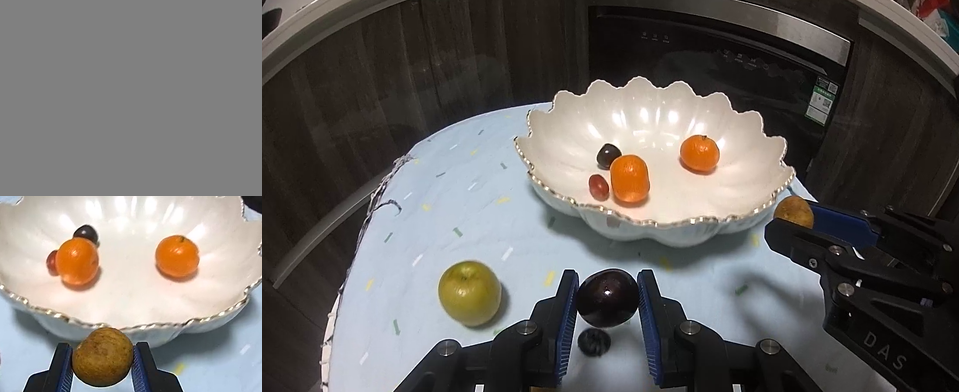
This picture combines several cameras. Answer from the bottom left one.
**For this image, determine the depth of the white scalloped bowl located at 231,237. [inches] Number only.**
10.7

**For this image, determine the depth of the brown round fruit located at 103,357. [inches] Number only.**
4.1

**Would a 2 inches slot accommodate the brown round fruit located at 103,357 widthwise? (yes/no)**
yes

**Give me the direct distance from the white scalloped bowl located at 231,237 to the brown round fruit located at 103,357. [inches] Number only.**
9.1

